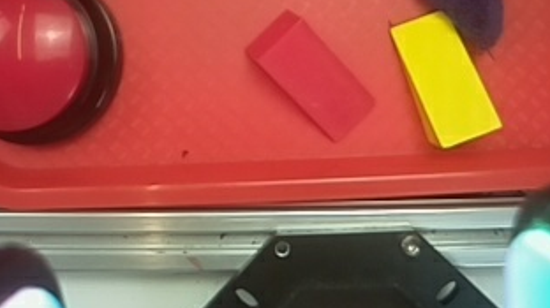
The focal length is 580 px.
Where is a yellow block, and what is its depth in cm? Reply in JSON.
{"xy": [443, 80], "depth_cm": 28.0}
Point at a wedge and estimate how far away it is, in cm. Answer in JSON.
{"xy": [311, 76], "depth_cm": 27.8}
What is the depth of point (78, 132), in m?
0.289
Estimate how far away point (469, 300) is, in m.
0.271
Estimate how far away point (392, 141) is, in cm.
29.1
